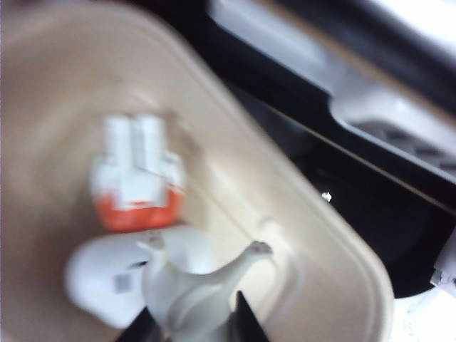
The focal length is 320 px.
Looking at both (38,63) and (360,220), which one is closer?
(38,63)

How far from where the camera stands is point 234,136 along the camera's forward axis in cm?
12.7

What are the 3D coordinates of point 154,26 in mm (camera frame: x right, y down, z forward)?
(-27, -49, 111)

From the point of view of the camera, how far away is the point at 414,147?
9.9 cm

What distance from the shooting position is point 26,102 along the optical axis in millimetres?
131

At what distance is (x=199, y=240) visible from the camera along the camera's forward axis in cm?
14.7

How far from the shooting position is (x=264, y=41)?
0.116 meters

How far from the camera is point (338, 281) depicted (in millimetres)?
149

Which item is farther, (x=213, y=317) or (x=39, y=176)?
(x=39, y=176)

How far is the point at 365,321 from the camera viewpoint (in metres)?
0.136

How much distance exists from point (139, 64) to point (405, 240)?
0.163m

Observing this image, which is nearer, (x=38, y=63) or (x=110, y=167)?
(x=38, y=63)

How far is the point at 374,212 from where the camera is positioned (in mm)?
175

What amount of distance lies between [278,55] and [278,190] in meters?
0.053

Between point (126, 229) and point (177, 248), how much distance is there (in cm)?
2.3

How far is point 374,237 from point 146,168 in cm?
12.6

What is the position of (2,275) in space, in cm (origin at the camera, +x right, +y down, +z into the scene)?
(-10.3, 4.7, 14.5)

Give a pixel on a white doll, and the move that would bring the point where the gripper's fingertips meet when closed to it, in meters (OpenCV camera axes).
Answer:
(189, 292), offset (-0.002, -0.004, -0.008)
